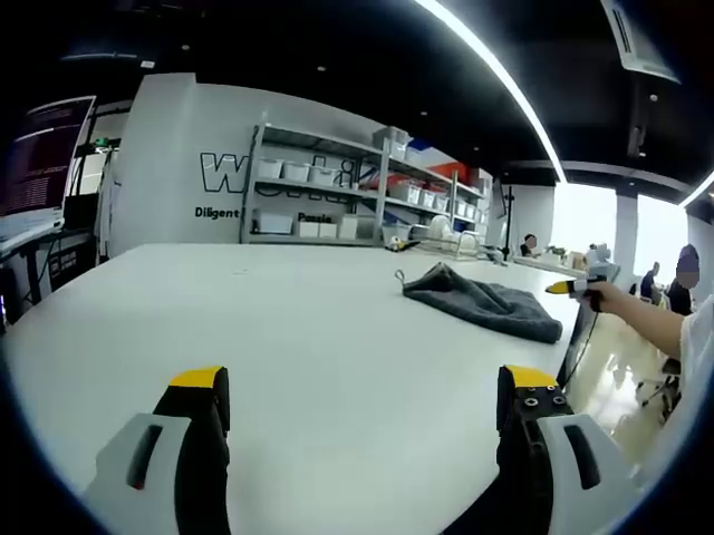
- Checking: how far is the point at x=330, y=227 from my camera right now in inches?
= 109.4
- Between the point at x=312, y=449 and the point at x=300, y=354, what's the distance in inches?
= 4.7
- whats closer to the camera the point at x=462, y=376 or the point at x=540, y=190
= point at x=462, y=376
